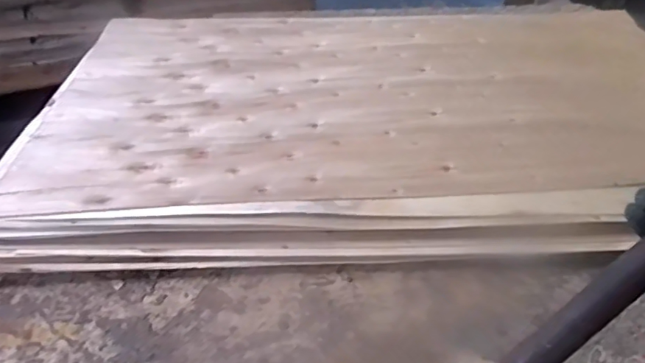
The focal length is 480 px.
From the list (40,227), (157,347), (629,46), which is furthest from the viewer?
(629,46)

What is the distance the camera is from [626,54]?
104.1cm

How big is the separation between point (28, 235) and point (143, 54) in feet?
1.533

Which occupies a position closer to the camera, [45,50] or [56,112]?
[56,112]

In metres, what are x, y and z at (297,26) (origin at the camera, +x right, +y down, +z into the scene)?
(-0.053, -0.365, 1.136)

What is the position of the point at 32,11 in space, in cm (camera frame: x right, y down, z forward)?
(-90.9, -54.6, 166.1)

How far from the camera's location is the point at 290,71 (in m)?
0.987

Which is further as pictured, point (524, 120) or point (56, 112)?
point (56, 112)

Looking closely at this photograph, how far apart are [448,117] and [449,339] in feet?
1.300

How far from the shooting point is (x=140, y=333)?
663mm

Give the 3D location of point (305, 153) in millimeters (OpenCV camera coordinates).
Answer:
(-23, -48, 811)

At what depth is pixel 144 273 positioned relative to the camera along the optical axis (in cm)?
72.5

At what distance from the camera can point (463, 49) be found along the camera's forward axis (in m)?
0.986

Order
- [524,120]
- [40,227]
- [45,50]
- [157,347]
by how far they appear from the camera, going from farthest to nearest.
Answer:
[45,50] → [524,120] → [40,227] → [157,347]

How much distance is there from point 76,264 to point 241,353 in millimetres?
275

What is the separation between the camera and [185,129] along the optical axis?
2.881 ft

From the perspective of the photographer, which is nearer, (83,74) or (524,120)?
(524,120)

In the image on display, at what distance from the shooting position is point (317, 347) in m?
0.637

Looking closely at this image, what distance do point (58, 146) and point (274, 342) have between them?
1.669 feet

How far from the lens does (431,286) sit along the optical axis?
2.246ft

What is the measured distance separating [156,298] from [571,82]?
836mm

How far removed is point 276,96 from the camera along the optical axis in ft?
3.041

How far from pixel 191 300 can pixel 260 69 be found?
506mm
